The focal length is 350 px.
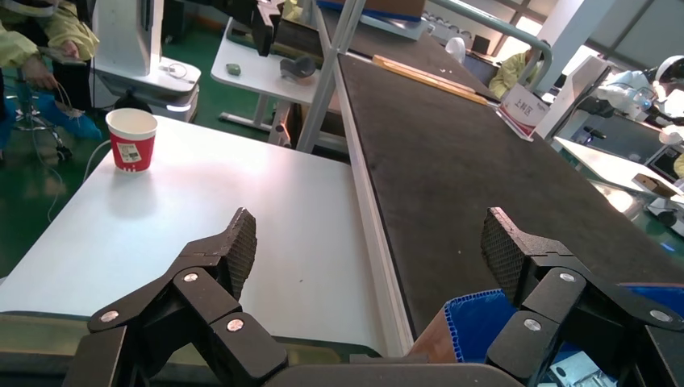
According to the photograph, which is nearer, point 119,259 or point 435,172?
point 119,259

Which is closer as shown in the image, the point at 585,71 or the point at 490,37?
the point at 585,71

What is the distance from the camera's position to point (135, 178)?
2.337ft

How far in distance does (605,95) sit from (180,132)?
442.2cm

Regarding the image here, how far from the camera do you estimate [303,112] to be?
1556mm

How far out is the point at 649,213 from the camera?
4.293m

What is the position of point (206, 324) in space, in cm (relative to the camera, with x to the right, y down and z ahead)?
(-3.3, 3.0, 8.3)

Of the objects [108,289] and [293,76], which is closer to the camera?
[108,289]

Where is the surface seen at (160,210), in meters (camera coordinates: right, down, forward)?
(-0.352, 0.026, 0.672)

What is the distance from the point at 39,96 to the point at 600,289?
2.195 meters

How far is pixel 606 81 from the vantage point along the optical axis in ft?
12.581

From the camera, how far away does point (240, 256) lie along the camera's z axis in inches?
5.02

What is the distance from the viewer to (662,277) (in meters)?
0.670

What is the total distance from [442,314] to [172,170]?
0.693 meters

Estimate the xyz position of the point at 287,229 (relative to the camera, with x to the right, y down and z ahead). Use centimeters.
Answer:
(-12.1, 6.8, 75.4)

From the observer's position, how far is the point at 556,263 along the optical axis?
0.109m

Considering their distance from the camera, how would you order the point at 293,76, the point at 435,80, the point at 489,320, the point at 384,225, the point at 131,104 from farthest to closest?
the point at 131,104, the point at 293,76, the point at 435,80, the point at 384,225, the point at 489,320

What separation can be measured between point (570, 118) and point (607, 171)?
0.899 meters

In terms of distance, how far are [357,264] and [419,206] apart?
0.777 ft

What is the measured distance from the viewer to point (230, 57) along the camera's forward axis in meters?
1.521

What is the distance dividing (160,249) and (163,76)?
198.4 centimetres

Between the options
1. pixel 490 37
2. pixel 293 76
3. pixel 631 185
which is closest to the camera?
pixel 293 76

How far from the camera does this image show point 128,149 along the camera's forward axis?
2.226 feet
